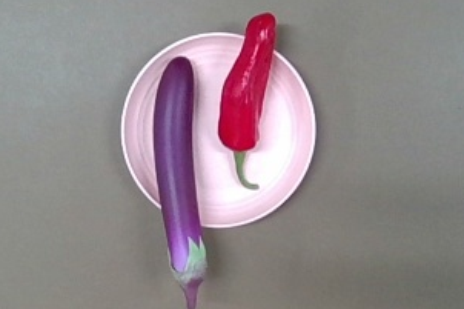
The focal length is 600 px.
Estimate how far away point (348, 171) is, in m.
0.632
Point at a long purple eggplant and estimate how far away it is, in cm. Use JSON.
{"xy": [177, 88], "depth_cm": 58.0}
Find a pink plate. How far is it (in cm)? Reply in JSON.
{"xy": [278, 163], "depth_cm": 62.4}
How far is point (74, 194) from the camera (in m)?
0.654
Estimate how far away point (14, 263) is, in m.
0.668
